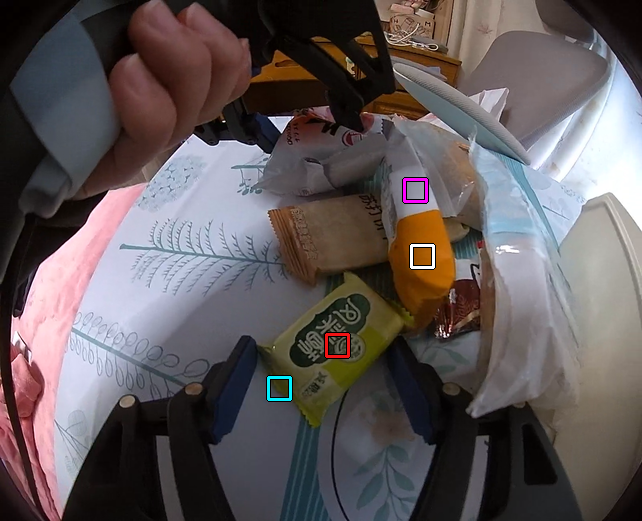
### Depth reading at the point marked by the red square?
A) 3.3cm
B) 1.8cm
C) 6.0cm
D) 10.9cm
D

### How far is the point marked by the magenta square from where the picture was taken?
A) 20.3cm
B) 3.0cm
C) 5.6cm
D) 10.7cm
D

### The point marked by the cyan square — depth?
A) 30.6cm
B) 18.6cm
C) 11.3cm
C

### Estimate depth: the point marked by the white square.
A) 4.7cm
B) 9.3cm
B

